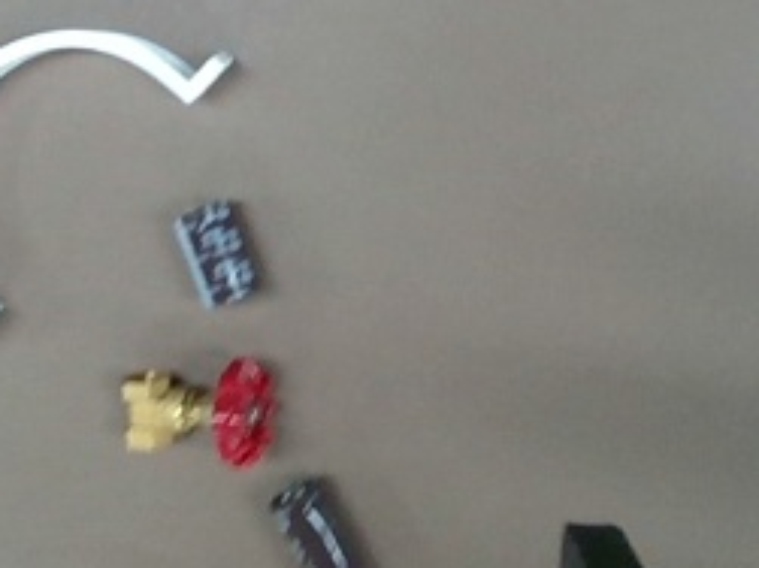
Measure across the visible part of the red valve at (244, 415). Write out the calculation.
Physical size ≈ 5.2 cm
Endpoints: (244, 358), (244, 466)
Size in the image = 466 − 358 = 108 px
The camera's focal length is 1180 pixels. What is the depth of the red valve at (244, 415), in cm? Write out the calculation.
Depth = focal length × physical size / size in the image = 1180 × 5.2 / 108 = 56.8 cm
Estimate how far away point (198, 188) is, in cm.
59.0
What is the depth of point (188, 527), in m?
0.604
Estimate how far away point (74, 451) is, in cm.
60.7
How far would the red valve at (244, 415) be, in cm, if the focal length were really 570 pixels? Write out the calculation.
Depth = focal length × physical size / size in the image = 570 × 5.2 / 108 = 27.4 cm
